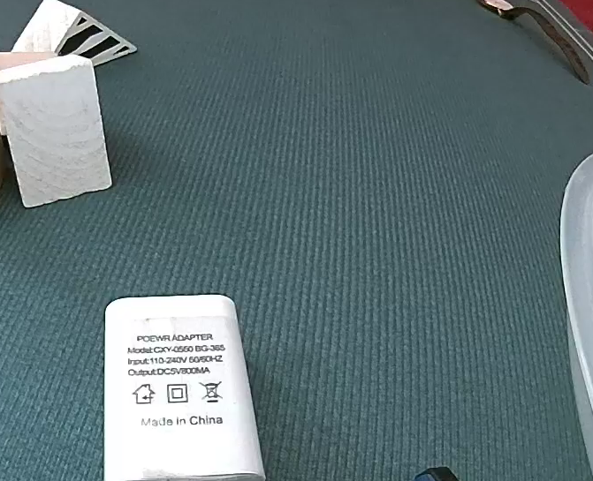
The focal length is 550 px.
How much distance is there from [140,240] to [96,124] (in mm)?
39

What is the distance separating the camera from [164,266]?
0.474ft

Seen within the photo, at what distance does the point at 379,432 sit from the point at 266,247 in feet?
0.204

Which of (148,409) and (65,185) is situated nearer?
(148,409)

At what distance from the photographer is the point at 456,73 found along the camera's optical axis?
0.896 ft

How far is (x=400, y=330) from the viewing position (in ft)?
0.473

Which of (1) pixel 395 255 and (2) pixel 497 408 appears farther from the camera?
(1) pixel 395 255

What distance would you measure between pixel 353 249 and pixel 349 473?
0.228 feet

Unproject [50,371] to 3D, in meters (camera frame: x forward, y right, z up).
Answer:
(0.116, -0.057, -0.030)

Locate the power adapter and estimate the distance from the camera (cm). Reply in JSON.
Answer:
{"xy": [180, 406], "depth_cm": 9.6}

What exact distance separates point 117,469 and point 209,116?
0.145 metres

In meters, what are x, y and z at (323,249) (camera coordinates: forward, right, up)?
(0.160, 0.008, -0.002)

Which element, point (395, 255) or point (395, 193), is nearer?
point (395, 255)

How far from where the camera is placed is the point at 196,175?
0.175 meters

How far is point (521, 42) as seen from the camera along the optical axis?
1.130 ft

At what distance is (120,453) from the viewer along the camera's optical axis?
0.286ft

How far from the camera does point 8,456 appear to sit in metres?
0.098

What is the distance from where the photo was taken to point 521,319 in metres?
0.157
